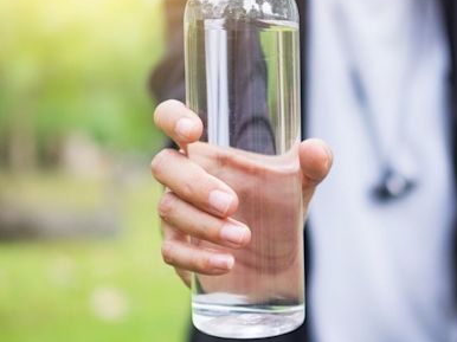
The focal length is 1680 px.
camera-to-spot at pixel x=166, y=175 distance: 94 cm
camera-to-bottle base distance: 96 cm
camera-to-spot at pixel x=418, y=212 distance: 136 cm
